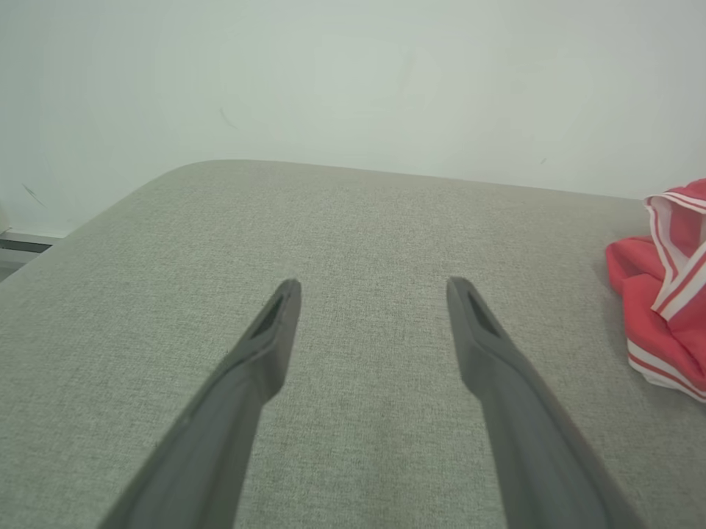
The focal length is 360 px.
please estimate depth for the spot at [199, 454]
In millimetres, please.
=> 60
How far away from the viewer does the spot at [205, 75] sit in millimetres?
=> 622
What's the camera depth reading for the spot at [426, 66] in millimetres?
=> 580
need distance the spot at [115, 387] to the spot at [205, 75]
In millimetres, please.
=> 586
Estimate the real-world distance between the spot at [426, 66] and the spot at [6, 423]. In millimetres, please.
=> 645
